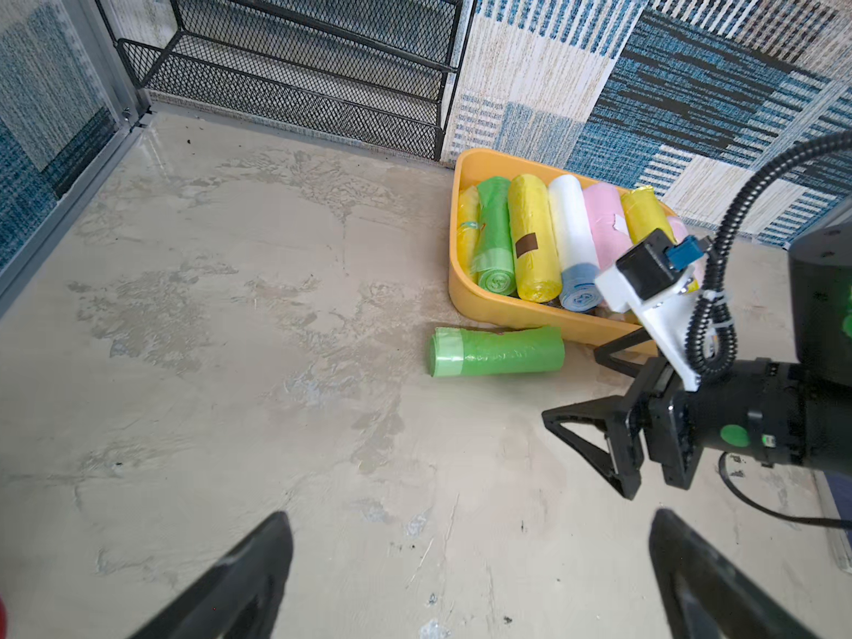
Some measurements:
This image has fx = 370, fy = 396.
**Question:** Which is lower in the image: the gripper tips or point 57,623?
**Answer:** point 57,623

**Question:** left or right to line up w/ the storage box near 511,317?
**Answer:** right

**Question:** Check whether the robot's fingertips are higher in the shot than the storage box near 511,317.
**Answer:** no

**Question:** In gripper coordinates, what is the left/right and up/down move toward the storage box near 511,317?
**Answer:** right 0.042 metres, down 0.095 metres

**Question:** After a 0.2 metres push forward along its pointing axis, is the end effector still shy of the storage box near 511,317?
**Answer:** yes

